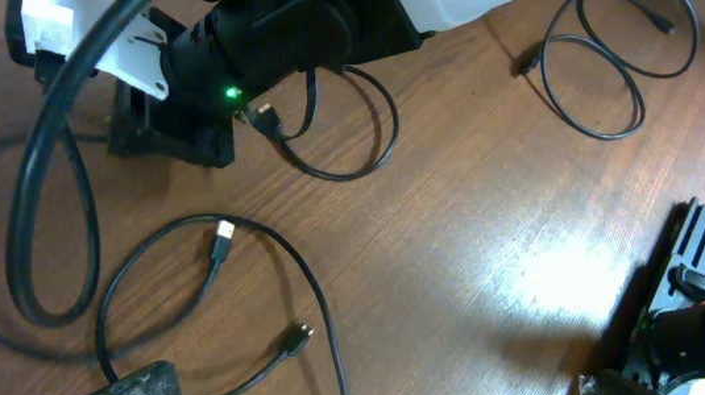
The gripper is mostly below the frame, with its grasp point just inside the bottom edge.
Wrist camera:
**Question:** would 50 cm of forward travel leave the gripper short of the small plug at (301, 331)
a. No b. Yes
**Answer:** a.

**Question:** does the gripper need to shift left to line up with the small plug at (301, 331)
a. Yes b. No
**Answer:** a.

